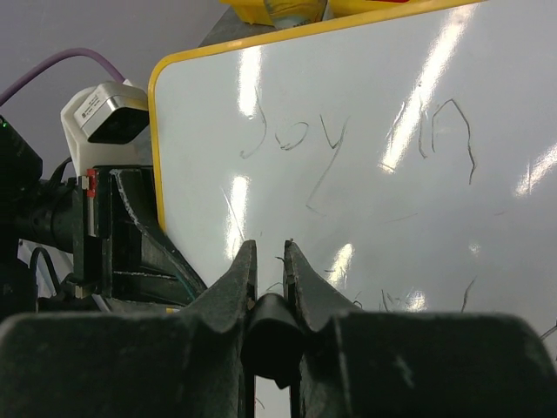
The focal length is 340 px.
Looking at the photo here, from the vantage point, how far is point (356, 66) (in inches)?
7.16

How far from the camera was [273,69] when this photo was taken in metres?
0.202

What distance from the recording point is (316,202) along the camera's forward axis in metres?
0.203

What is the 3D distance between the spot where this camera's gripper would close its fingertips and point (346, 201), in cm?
6.6

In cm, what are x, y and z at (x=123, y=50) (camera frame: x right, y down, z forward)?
(-28.4, -29.3, 62.3)

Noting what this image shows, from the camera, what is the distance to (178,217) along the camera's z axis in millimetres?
251

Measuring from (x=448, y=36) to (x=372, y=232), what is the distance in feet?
0.343

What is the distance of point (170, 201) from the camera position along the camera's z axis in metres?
0.252

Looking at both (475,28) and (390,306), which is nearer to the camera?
(475,28)

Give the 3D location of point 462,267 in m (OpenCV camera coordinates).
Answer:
(0.095, 0.030, 0.173)

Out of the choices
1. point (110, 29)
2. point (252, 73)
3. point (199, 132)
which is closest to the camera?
point (252, 73)

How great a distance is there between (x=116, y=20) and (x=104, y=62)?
1.241 feet

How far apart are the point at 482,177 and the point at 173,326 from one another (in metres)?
0.172

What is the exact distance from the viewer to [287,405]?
24.2cm

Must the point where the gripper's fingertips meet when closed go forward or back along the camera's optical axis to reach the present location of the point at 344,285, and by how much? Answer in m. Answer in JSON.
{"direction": "forward", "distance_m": 0.054}

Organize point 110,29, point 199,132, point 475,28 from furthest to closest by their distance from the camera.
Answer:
point 110,29
point 199,132
point 475,28

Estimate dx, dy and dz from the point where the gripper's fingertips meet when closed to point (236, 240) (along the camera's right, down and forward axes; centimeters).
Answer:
(-2.5, 0.3, 8.3)

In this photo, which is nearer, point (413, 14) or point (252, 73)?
point (413, 14)

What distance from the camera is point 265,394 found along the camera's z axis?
25.1 centimetres

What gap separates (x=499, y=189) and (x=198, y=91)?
0.185m

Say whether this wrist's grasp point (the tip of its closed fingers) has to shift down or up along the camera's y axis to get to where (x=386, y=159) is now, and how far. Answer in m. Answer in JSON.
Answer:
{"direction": "up", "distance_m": 0.045}

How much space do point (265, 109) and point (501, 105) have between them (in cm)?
12.3

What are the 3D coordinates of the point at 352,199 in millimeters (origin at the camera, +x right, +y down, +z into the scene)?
(43, -6, 193)

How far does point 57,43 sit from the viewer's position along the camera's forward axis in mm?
555

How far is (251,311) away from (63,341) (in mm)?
63

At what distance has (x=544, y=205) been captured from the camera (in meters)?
0.155

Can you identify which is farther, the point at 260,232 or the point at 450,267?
the point at 260,232
